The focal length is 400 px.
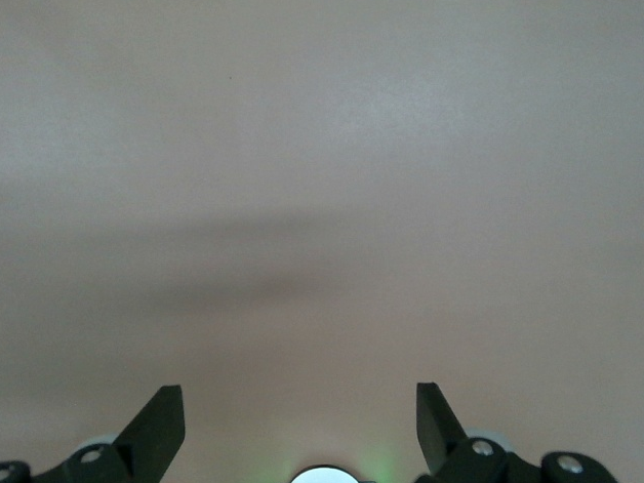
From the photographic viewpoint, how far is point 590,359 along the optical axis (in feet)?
2.138

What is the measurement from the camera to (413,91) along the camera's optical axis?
57.4 cm

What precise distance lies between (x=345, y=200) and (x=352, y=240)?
0.210ft

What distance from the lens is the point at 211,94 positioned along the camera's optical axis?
585 mm

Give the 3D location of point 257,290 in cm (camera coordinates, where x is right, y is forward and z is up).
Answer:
(-10.4, 64.9, -8.0)

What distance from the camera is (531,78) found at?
56.2 centimetres

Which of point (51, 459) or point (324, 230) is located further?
point (51, 459)

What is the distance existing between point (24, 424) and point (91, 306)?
0.896ft

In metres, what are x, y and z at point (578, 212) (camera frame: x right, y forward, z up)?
(0.394, 0.599, 0.044)

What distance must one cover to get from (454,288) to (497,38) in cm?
37.3

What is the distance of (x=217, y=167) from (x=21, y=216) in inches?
13.13

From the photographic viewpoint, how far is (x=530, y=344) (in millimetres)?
650

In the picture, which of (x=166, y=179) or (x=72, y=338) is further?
(x=72, y=338)

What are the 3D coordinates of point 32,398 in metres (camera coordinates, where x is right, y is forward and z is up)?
(-0.516, 0.704, -0.280)

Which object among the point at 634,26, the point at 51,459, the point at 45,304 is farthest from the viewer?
the point at 51,459

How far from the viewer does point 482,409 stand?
67.9 centimetres

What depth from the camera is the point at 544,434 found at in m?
0.685

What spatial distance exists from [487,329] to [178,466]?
1.994ft

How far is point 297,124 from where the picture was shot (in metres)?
0.590

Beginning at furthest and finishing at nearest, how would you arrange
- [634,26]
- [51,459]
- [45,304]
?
1. [51,459]
2. [45,304]
3. [634,26]

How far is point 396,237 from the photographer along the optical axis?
2.036ft

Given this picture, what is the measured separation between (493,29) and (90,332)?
0.790 meters
